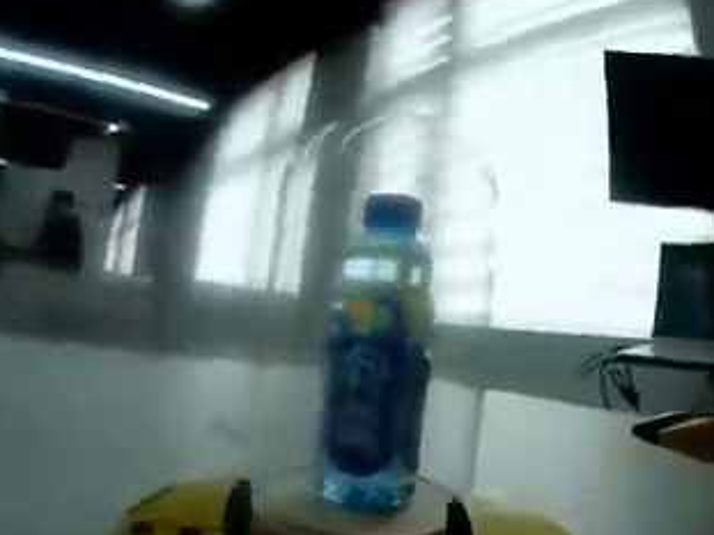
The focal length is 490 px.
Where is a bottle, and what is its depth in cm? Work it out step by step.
Location: (377, 357)
Edges: (326, 350), (430, 355)
Span in the image = sqrt((430 - 326)^2 + (355 - 350)^2) = 104 px
Real span: about 6.6 cm
Depth = focal length * real span / span in the image = 490 * 6.6 / 104 = 31.1 cm
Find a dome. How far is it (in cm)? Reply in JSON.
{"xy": [407, 233], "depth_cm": 31.9}
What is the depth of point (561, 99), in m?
1.624
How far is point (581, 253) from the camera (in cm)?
148.9
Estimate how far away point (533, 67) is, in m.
1.741
